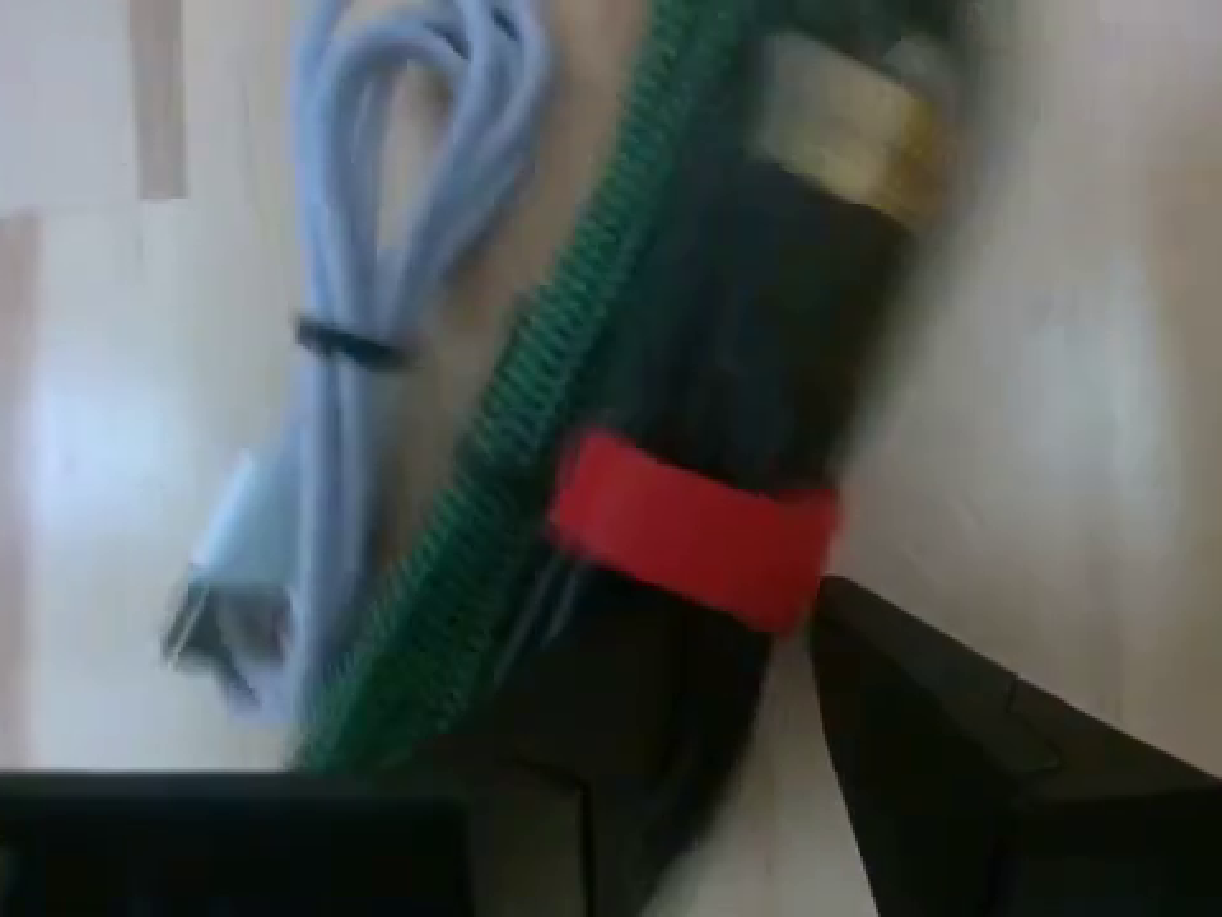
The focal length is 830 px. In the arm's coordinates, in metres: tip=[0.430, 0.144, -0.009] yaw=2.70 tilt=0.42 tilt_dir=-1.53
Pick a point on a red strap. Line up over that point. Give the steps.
Red strap: at (703, 538)
Going straight down, the gripper lands at: (739, 608)
Offset right in the image ≈ -0.002 m
Offset up in the image ≈ 0.010 m
Image right, in the arm's axes = (cos(yaw), sin(yaw)) = (cos(2.70), sin(2.70)) = (-0.904, 0.427)
Image up, in the arm's axes = (-sin(yaw), cos(yaw)) = (-0.427, -0.904)
Move = offset right × image right + offset up × image up = -0.002 × (-0.904, 0.427) + 0.010 × (-0.427, -0.904) = (-0.002, -0.010) m
Goal = tip + move = (0.430, 0.144) + (-0.002, -0.010) = (0.428, 0.134) m
Length of the move = √((-0.002)² + (-0.010)²) = 0.010 m
Lined up before the move (within 0.02 m)? 0.010 < 0.02, so yes
